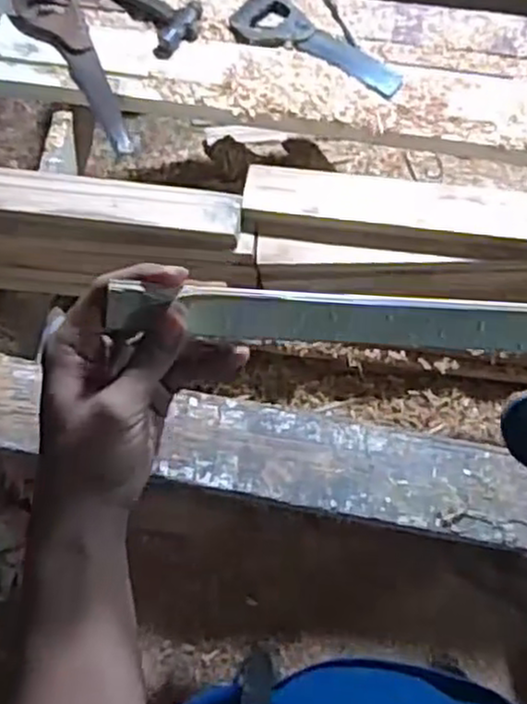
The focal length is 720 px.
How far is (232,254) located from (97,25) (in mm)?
573

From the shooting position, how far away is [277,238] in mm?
1002

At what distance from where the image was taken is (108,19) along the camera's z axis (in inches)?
51.33

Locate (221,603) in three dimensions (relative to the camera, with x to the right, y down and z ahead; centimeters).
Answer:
(-8.2, 51.2, 149.5)

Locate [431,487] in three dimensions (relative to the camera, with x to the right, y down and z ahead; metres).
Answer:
(0.231, 0.186, 0.979)

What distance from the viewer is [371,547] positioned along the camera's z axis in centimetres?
148.6

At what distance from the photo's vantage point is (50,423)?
399 millimetres

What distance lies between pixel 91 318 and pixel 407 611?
49.72 inches

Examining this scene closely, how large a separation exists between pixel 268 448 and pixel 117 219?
1.232 feet

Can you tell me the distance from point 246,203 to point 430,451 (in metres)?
0.424

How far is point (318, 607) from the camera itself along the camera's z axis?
1479 millimetres

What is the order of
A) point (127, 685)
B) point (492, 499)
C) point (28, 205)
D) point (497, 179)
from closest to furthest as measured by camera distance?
point (127, 685) < point (492, 499) < point (28, 205) < point (497, 179)

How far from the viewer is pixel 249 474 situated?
100.0 cm

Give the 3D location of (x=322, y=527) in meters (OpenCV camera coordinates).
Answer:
(0.124, 0.362, 1.497)

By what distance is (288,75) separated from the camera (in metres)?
1.214

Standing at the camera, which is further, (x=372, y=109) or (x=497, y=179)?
(x=497, y=179)

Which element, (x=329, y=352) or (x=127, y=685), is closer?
(x=127, y=685)

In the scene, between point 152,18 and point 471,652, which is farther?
point 471,652

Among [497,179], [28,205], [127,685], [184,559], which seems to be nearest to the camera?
[127,685]

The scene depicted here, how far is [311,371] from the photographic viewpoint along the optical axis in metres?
1.436

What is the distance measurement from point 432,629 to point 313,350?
62.8 centimetres

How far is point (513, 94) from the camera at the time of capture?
118.4 centimetres

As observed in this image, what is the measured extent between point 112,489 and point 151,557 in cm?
117.0
